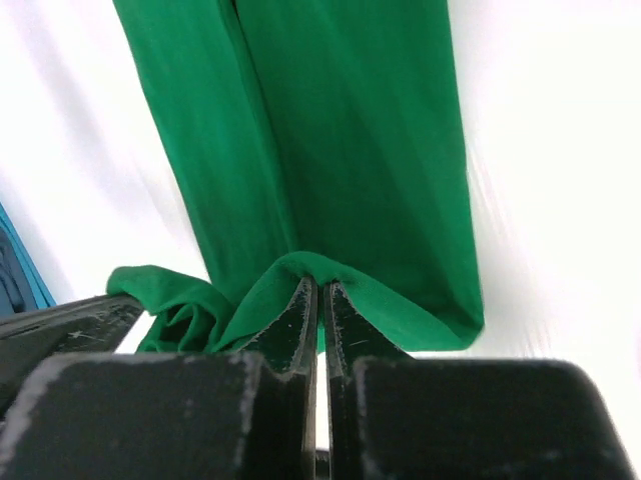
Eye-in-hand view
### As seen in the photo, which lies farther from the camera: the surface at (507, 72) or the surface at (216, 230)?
surface at (216, 230)

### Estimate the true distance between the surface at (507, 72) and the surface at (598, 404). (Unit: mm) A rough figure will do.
192

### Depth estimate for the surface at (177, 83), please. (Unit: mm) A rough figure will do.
265

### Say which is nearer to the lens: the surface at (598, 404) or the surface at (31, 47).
surface at (598, 404)

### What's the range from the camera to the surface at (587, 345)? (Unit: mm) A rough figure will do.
219

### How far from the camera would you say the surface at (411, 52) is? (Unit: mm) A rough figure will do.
197

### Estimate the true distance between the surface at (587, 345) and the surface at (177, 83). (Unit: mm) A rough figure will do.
301

